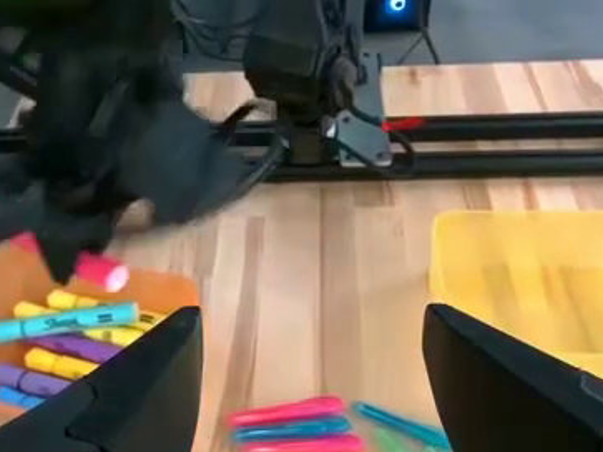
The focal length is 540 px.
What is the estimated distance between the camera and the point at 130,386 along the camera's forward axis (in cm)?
7.0

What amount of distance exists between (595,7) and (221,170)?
8.185 feet

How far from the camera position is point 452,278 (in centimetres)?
47.9

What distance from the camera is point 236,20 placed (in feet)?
6.456

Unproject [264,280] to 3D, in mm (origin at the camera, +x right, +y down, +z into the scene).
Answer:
(-34, 49, 486)

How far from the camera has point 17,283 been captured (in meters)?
0.455

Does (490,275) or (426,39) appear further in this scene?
(426,39)

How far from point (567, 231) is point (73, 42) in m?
0.402

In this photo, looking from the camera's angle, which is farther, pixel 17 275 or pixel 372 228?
pixel 372 228

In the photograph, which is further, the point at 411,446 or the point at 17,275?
the point at 17,275

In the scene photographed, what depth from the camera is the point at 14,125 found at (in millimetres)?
621

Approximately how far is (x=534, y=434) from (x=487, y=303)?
1.350ft

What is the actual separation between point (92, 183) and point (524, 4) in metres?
2.448

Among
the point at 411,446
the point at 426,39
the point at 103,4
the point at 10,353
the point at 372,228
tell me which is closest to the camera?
the point at 103,4

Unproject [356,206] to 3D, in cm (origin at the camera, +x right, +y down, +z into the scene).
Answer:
(5.3, -1.9, 53.6)

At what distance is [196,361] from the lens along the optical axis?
93 mm

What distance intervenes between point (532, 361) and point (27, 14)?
0.679 feet

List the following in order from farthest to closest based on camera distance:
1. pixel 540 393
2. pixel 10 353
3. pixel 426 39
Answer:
pixel 426 39 > pixel 10 353 > pixel 540 393

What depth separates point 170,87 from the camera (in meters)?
0.275

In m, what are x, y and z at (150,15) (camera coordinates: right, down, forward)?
(-0.070, -0.097, 0.247)

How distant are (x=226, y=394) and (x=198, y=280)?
0.113m

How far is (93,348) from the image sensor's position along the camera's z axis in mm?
424

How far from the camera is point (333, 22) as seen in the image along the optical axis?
0.451 meters
